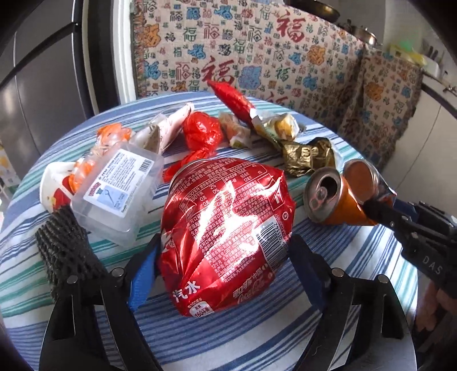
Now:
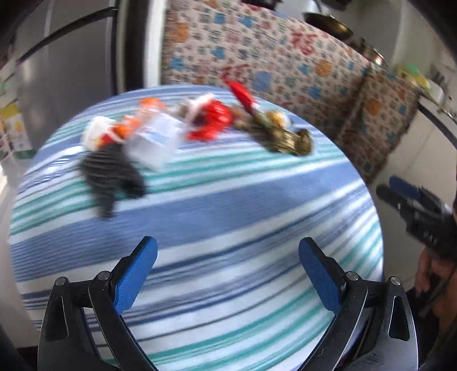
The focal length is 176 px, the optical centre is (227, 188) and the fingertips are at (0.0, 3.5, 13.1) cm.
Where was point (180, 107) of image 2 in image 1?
[152, 129]
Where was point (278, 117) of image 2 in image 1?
[284, 125]
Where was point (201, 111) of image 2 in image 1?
[179, 132]
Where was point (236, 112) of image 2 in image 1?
[228, 124]
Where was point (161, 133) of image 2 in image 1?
[117, 190]
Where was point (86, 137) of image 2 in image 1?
[40, 194]
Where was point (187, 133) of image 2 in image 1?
[164, 169]
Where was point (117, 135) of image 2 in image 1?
[69, 190]
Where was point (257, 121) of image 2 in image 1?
[258, 132]
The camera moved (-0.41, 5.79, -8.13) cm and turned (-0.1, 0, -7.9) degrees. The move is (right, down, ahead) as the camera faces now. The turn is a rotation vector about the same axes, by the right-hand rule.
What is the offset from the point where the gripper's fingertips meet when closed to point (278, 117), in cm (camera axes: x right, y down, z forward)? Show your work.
In image 1: (284, 125)
Lens distortion: too large to triangulate
Estimated depth: about 28.8 cm
Right of the camera: about 9.1 cm
Down from the camera: about -12.7 cm
Offset = (right, down, depth) - fingertips = (9.1, -12.7, 28.8) - (0.0, 3.5, 13.1) = (9.1, -16.2, 15.7) cm
Between the fingers? no
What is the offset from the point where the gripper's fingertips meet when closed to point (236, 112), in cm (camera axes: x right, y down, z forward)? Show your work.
In image 1: (228, 124)
Lens distortion: too large to triangulate
Estimated depth: about 31.9 cm
Right of the camera: about 1.9 cm
Down from the camera: about -14.8 cm
Offset = (right, down, depth) - fingertips = (1.9, -14.8, 31.9) - (0.0, 3.5, 13.1) = (1.9, -18.3, 18.8) cm
Between the fingers? no
